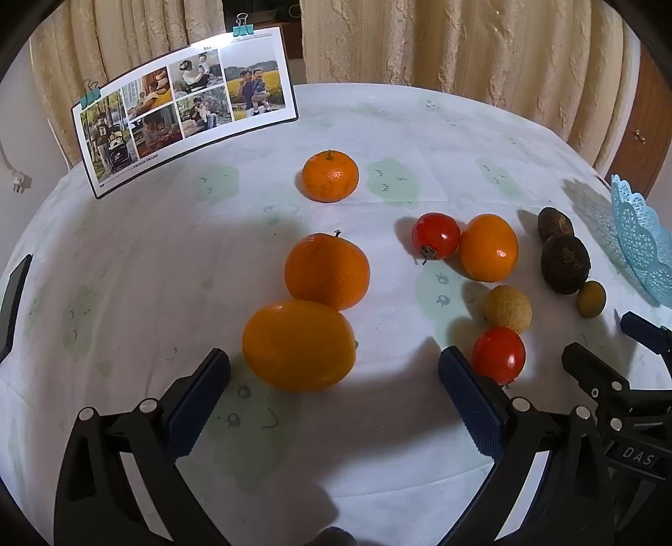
[request] Please determine whether the spot at pixel (363, 111) is closer to the camera than the spot at pixel (446, 283). Answer yes or no.
[reply] no
[request] How much distance separates the camera from the spot at pixel (297, 246), in cm? Round it.
[reply] 11 centimetres, roughly.
[request] which is deeper the spot at pixel (151, 263) or the spot at pixel (489, 271)
[reply] Probably the spot at pixel (151, 263).
[request] The spot at pixel (208, 268) — depth, in cm? Round it.
[reply] Close to 15 centimetres.
[request] Estimate the distance from the camera to the spot at pixel (332, 326). In cm, please. Round it.
[reply] Estimated at 9 centimetres.
